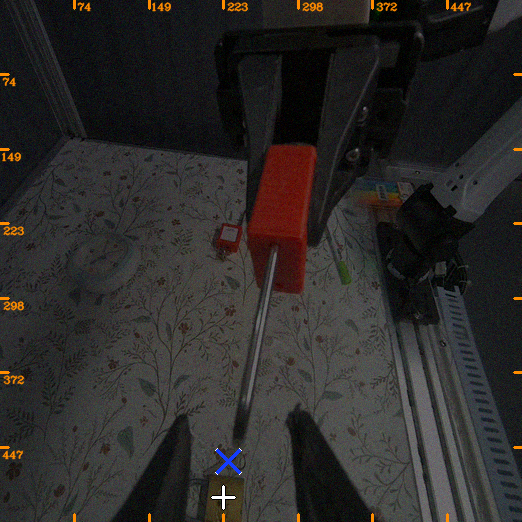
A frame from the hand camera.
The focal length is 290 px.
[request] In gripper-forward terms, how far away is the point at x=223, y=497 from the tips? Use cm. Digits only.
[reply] 11.6
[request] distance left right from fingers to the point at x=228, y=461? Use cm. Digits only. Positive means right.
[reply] -1.2
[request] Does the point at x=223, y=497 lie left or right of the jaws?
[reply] left
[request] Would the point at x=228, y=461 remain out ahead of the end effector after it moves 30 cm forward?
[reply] No
